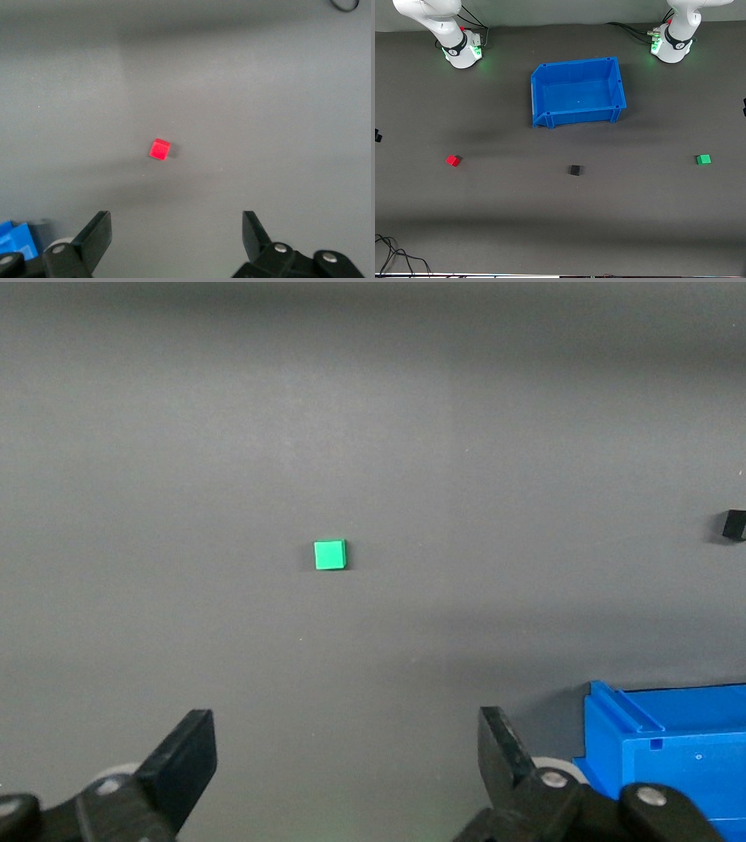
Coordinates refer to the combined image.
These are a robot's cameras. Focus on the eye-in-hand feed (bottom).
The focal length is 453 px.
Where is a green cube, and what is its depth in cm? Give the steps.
Pixel: (329, 556)
Endpoints: (314, 554), (346, 554)
Size in the image = 346 - 314 = 32 px
Actual size ≈ 4.2 cm
Depth = focal length × actual size / size in the image = 453 × 4.2 / 32 = 59.5 cm
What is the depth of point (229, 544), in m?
0.617
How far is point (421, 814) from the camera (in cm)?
67.1
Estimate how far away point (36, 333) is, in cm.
58.0
